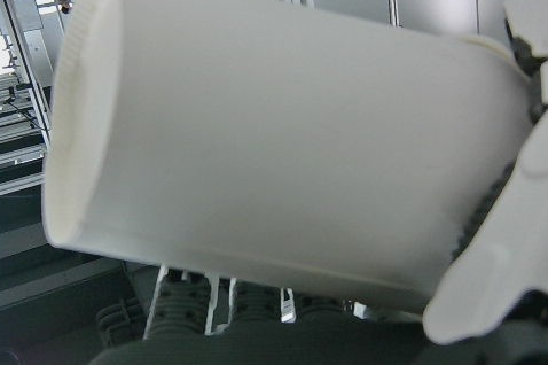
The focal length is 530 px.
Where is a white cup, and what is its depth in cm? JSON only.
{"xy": [249, 137], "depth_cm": 11.0}
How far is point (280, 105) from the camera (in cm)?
11.0
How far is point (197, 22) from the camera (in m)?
0.111
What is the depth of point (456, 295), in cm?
9.4
